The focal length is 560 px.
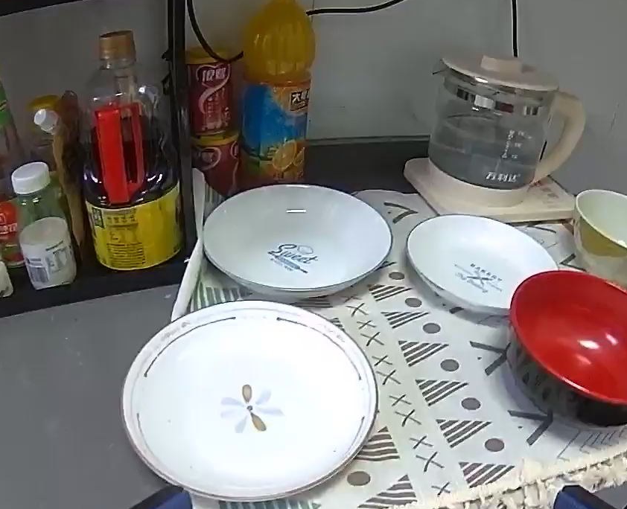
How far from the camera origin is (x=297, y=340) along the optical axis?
1.597 feet

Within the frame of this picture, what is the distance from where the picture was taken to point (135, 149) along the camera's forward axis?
50.7 centimetres

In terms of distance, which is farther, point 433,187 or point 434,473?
point 433,187

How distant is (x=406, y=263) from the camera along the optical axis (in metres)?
0.621

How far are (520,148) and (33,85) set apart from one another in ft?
1.952

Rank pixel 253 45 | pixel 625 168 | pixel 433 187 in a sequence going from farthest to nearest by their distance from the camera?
pixel 625 168 > pixel 433 187 > pixel 253 45

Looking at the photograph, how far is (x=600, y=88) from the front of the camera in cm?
85.0

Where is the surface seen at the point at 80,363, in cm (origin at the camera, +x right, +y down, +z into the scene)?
(-22.0, 9.3, 48.1)

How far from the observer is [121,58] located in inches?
18.51

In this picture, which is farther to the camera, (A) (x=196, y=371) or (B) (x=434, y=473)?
(A) (x=196, y=371)

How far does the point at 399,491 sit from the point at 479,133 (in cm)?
44.2

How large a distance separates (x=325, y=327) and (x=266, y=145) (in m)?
0.271

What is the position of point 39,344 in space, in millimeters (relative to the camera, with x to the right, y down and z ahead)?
(-275, 77, 500)

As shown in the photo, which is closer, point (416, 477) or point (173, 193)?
point (416, 477)

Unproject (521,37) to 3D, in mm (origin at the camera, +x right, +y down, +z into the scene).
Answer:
(300, -342, 757)

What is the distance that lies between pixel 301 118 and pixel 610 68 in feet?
1.881

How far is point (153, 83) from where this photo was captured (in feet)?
1.644

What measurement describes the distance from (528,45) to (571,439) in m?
0.605

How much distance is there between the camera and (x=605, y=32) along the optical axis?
781mm

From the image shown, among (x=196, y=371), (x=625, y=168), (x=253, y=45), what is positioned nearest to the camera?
(x=196, y=371)

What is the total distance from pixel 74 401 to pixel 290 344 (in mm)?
201

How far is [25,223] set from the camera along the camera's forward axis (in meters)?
0.515

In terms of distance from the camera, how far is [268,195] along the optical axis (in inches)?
25.97
